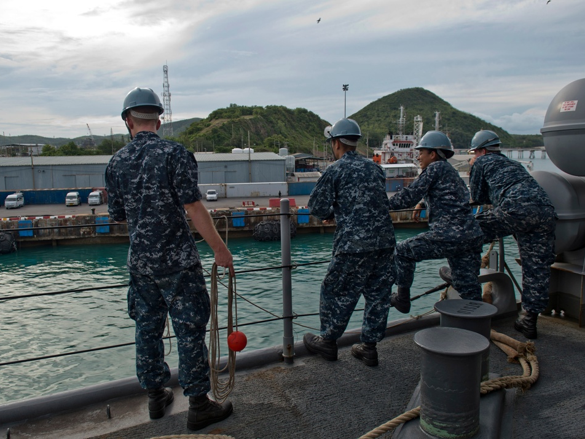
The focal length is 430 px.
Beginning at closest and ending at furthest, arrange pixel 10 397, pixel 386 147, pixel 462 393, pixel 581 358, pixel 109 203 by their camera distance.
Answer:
pixel 462 393 → pixel 109 203 → pixel 581 358 → pixel 10 397 → pixel 386 147

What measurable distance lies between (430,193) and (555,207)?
1290mm

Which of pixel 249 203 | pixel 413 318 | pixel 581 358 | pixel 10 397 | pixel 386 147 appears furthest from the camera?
pixel 386 147

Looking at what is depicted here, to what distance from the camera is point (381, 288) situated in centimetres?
323

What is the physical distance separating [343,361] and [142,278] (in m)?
1.72

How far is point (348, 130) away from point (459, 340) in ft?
5.75

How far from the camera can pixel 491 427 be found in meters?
2.29

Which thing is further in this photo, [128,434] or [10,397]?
[10,397]

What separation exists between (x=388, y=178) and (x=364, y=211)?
4459 cm

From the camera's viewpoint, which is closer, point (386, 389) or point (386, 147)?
point (386, 389)

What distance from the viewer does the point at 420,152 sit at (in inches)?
149

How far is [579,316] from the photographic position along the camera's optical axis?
160 inches

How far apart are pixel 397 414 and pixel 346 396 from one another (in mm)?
350

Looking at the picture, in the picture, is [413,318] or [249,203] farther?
[249,203]

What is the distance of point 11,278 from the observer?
19.7 m

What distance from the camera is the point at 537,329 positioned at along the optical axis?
4.04 meters

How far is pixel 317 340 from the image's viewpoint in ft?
11.3

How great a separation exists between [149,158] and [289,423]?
5.73 feet

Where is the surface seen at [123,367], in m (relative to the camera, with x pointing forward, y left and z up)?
(9.54, 3.75, -3.27)

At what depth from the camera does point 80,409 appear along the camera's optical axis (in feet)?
9.06

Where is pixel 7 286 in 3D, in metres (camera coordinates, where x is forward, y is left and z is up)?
(18.35, 12.18, -2.87)

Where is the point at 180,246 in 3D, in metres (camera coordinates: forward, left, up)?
(2.47, 0.64, -0.16)

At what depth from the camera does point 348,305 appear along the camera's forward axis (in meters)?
3.20
